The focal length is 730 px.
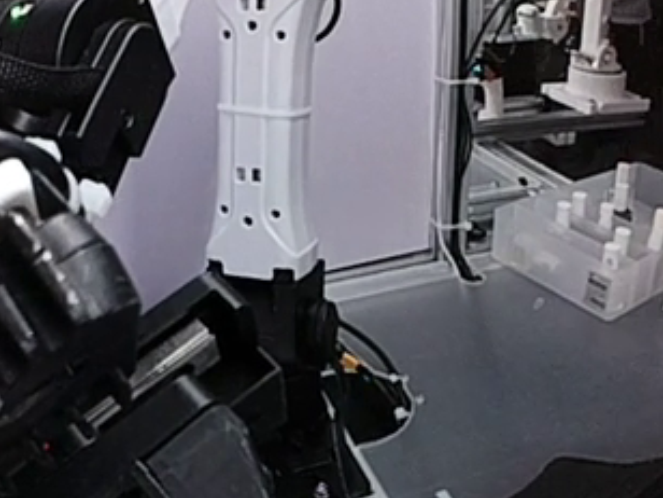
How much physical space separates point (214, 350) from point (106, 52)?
0.353ft

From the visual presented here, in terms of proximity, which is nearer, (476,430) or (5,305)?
(5,305)

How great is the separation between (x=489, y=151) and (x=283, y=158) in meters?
0.740

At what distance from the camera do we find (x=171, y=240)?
2.242 ft

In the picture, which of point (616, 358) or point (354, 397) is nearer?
point (354, 397)

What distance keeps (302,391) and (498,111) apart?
834mm

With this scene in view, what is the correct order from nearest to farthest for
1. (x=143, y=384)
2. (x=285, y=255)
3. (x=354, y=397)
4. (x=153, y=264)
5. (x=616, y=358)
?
1. (x=143, y=384)
2. (x=285, y=255)
3. (x=354, y=397)
4. (x=616, y=358)
5. (x=153, y=264)

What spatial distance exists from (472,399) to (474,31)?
1.164 feet

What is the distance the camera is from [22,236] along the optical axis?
0.064 metres

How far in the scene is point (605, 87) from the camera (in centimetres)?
124.6

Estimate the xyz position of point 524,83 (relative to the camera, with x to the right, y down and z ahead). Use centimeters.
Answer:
(35.9, -31.5, 132.7)

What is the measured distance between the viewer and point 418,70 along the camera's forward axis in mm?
711

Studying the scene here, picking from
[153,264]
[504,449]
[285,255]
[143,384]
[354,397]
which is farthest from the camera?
[153,264]

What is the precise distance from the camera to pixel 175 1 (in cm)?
27.4

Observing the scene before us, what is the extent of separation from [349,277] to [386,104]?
181 millimetres

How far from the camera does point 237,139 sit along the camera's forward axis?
1.433 ft

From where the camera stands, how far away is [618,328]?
66.4 centimetres

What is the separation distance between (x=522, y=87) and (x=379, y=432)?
95.5cm

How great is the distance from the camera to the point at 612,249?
661mm

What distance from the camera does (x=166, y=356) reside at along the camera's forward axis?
14.5 cm

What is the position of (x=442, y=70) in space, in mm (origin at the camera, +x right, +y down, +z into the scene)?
(109, -178, 708)

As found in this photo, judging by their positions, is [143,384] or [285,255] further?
[285,255]

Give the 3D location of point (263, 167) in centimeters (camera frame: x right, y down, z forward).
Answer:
(-4.0, -4.9, 43.8)
